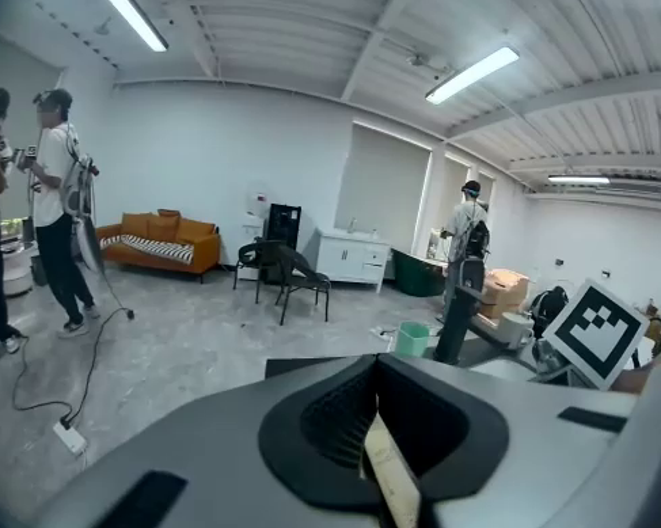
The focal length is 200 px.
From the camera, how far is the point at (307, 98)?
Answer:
about 2.51 m
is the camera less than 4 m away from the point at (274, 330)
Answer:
yes
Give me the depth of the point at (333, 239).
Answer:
about 2.65 m
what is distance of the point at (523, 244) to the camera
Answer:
about 3.65 m
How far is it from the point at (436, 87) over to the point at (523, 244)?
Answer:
about 4.44 m
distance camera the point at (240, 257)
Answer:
about 2.18 m
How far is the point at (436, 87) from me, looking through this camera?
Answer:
about 1.54 m
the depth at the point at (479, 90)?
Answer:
about 1.56 m
